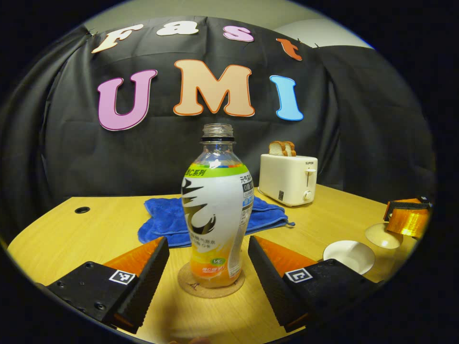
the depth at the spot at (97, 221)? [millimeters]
approximately 260mm

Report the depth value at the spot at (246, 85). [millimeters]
approximately 612mm

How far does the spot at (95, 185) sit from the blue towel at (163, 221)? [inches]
approximately 18.2in

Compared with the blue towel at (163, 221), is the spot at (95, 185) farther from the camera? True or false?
true

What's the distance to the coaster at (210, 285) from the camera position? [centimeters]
approximately 12.4cm

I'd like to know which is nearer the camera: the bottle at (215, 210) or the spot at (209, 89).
the bottle at (215, 210)

